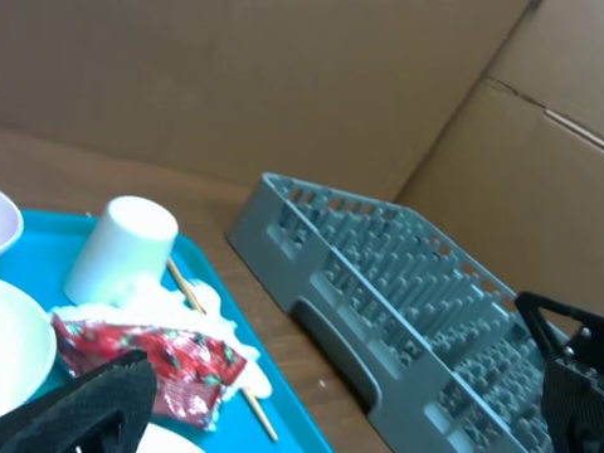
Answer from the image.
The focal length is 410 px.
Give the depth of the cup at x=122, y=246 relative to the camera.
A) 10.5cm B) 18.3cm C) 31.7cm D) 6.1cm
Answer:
C
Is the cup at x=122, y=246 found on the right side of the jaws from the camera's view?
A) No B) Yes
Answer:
A
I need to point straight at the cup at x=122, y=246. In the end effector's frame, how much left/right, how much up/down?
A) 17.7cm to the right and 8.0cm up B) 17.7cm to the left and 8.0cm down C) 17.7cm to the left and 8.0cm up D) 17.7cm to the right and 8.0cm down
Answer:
B
